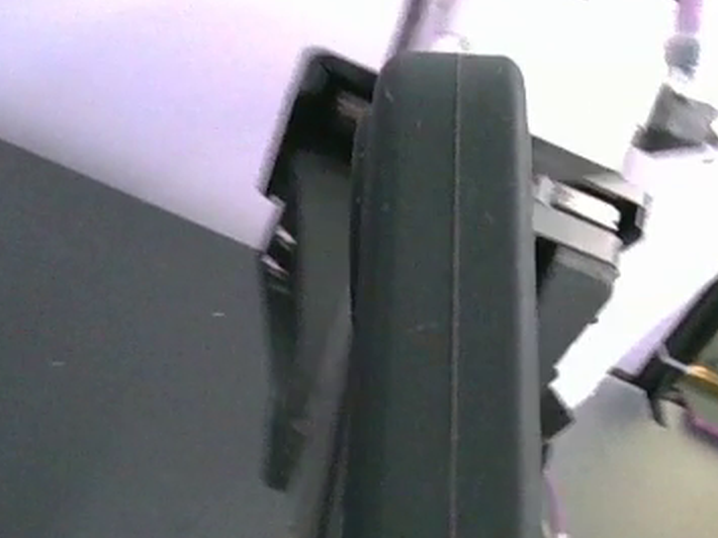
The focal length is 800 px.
Along the optical axis, pixel (375, 59) is offset behind pixel (344, 162) by 486 millimeters.
Along the camera's viewing axis, pixel (229, 282) is 665 millimeters out.
Measured point to point, pixel (336, 354) and pixel (344, 162) are 46 millimeters apart.
